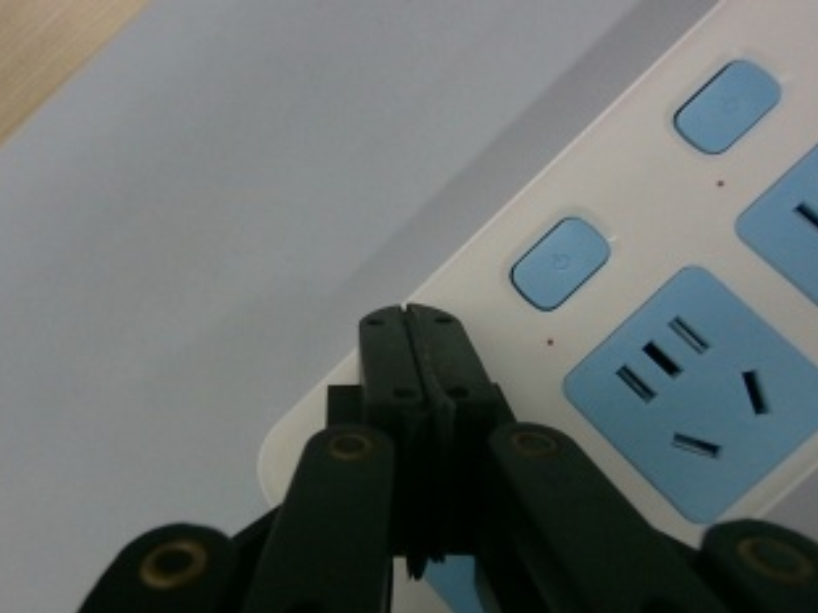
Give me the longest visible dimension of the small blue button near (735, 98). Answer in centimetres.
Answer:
1.9
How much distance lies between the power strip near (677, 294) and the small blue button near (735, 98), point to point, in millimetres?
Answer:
39
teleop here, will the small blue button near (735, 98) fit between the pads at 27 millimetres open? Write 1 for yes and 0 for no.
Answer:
1
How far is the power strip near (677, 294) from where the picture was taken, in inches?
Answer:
4.0
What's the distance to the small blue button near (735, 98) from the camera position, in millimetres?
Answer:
105
